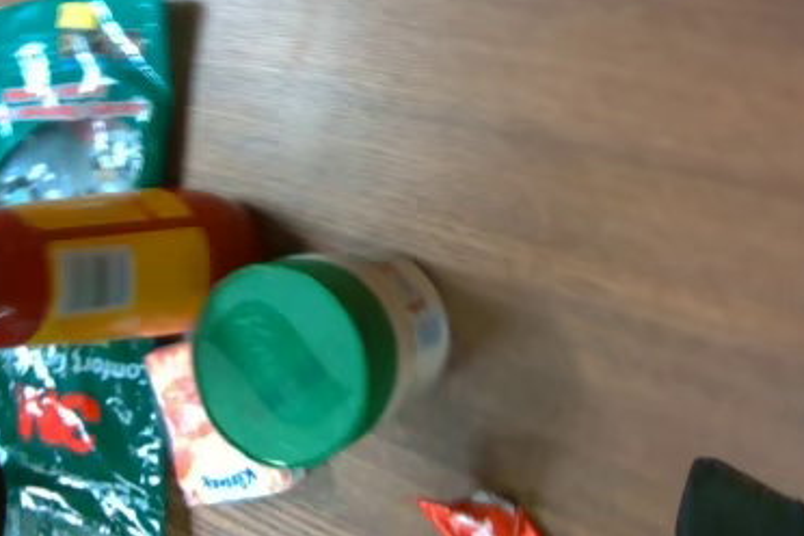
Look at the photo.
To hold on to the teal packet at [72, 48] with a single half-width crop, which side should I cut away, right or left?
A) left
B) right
B)
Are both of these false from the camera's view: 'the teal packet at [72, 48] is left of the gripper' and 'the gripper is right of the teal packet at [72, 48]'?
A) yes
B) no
B)
